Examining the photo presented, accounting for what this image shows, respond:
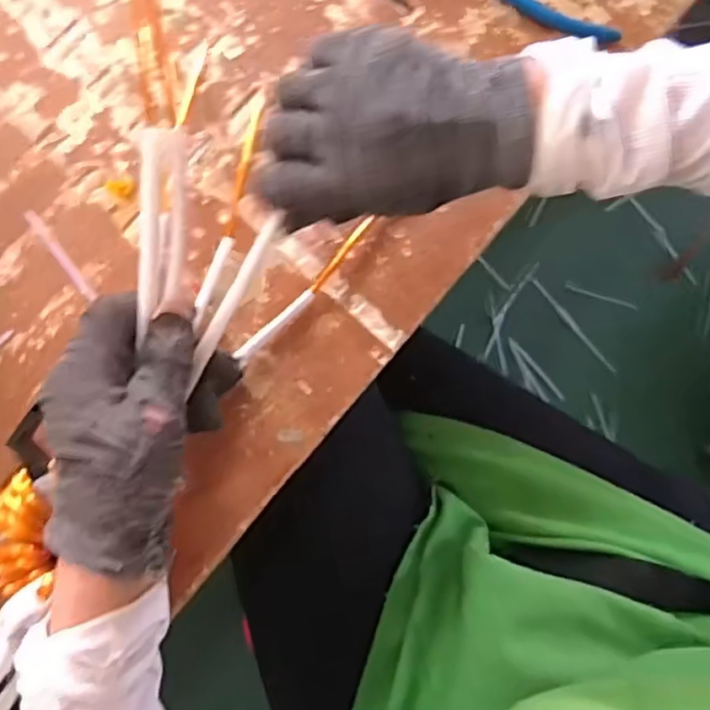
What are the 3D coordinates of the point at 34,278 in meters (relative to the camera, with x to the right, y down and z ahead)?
(-0.202, -0.048, 0.391)

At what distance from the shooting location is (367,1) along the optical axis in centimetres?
42.3

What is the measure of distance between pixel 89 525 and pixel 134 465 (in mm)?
31

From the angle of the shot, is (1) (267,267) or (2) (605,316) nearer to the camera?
(1) (267,267)

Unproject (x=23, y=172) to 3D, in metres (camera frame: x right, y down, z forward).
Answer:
(-0.217, -0.119, 0.392)

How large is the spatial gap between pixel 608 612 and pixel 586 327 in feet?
2.721

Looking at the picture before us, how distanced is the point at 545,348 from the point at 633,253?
0.737 feet

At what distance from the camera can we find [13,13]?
0.392m

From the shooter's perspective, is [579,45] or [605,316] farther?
[605,316]

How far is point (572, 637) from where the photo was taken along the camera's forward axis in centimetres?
44.6

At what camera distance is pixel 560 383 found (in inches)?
46.85

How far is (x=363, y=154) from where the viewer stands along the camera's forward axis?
0.280 metres

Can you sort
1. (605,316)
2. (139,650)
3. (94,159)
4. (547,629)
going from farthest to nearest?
1. (605,316)
2. (547,629)
3. (94,159)
4. (139,650)

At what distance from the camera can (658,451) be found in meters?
1.224

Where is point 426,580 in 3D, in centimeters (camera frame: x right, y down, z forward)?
(4.3, 14.7, 49.6)

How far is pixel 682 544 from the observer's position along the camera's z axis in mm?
506

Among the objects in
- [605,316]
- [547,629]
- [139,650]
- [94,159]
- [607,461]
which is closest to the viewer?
[139,650]

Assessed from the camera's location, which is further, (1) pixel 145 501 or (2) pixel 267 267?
(2) pixel 267 267

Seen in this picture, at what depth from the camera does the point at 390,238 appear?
1.376ft

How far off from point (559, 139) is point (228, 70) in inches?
9.02

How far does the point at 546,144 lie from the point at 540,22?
19.6 cm

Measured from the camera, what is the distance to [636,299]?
1209 mm

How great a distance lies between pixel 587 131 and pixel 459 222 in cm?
14.1
